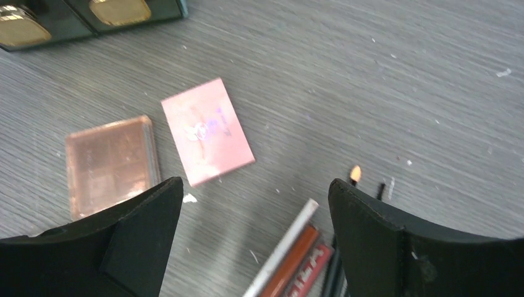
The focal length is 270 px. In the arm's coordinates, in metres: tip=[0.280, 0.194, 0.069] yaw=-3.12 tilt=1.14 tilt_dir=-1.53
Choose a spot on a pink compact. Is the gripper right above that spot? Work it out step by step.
Pink compact: pixel (207, 131)
Going straight down, the gripper lands at: (257, 195)
Error right in the picture: about -0.038 m
Error up in the picture: about 0.047 m
Picture right, in the arm's axes = (cos(yaw), sin(yaw)) = (cos(-3.12), sin(-3.12)) = (-1.000, -0.022)
Picture up, in the arm's axes = (-sin(yaw), cos(yaw)) = (0.022, -1.000)
Move = error right * picture right + error up * picture up = -0.038 * (-1.000, -0.022) + 0.047 * (0.022, -1.000) = (0.039, -0.046) m
New position = tip + move = (0.280, 0.194) + (0.039, -0.046) = (0.319, 0.148) m
Distance to move = sqrt(0.039^2 + (-0.046)^2) = 0.060 m
Lined up (within 0.02 m)? 0.060 >= 0.02, so no
